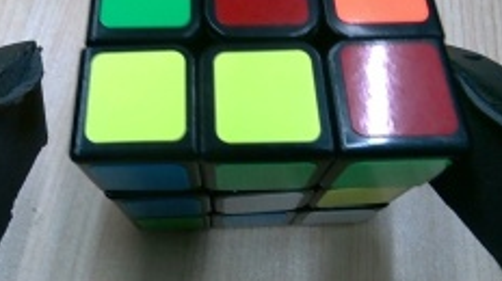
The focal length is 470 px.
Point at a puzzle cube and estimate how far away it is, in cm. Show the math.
Location: (262, 27)
Endpoints: (82, 56), (439, 46)
Span in the image = sqrt((439 - 82)**2 + (56 - 46)**2) = 357 px
Actual span ~ 5.2 cm
Depth = focal length * actual span / span in the image = 470 * 5.2 / 357 = 6.8 cm
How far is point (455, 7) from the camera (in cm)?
14.0
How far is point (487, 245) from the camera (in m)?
0.07
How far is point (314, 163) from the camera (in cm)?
6.4
